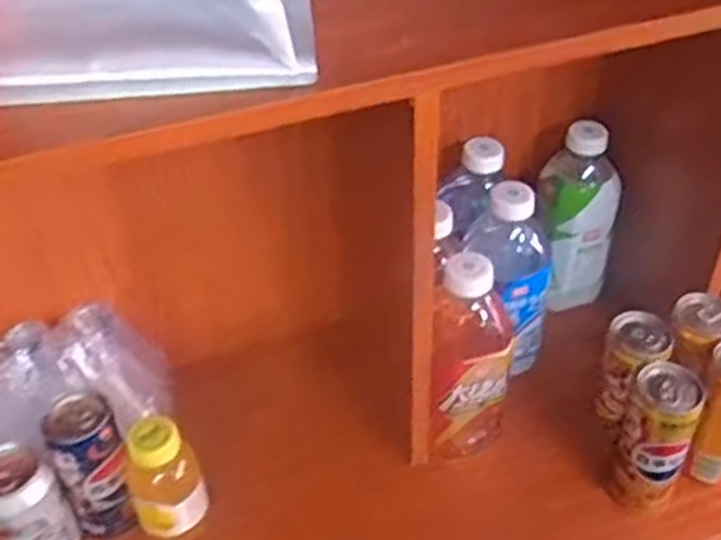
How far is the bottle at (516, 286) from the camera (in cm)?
81.5
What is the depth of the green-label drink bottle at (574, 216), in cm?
88.6
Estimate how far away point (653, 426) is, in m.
0.700
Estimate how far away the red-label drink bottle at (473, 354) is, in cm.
73.5
